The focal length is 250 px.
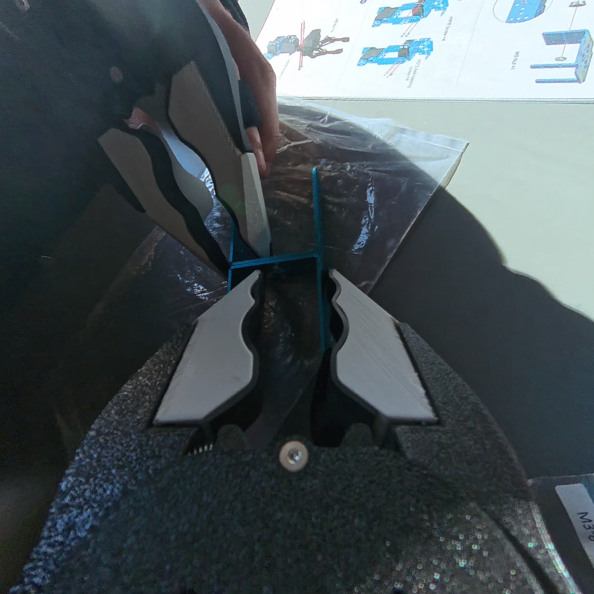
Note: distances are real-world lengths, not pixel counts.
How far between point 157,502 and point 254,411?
1.27 inches

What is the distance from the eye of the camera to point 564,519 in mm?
101

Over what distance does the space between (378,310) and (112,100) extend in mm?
161

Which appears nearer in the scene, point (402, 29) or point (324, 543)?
point (324, 543)

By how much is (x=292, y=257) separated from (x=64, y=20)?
141 mm

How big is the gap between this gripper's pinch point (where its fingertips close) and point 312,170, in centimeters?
8.4

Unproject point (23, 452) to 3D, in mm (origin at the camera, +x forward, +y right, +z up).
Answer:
(187, -205, -117)

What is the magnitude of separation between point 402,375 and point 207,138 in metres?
0.14

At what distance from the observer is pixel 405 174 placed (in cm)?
16.4

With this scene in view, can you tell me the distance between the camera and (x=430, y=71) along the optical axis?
7.04 inches

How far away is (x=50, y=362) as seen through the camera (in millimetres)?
205

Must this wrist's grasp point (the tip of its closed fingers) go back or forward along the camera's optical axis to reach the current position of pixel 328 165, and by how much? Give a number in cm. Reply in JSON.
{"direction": "forward", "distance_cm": 3.0}

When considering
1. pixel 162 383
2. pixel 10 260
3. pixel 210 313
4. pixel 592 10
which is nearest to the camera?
pixel 162 383

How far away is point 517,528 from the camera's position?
0.04m

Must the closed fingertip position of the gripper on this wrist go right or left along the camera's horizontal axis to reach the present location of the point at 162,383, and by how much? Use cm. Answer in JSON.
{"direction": "left", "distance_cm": 3.8}

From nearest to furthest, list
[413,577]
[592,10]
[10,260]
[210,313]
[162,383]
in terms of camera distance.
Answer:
[413,577] < [162,383] < [210,313] < [592,10] < [10,260]

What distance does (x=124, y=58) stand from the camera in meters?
0.11

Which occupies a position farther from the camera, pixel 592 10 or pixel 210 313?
pixel 592 10

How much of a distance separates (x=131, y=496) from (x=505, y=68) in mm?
276

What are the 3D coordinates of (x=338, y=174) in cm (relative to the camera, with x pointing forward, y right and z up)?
(17.8, 3.0, 8.7)

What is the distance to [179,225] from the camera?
0.490 feet

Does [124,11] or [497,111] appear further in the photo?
[497,111]

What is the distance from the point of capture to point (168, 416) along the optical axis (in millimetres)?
63

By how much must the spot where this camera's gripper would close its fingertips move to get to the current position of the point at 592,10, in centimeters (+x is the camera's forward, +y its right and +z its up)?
(0.2, 18.4, 16.3)

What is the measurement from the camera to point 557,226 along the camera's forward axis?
132 mm

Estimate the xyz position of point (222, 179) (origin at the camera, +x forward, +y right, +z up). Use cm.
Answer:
(13.3, -4.0, 6.3)

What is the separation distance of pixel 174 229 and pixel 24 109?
13.4 cm
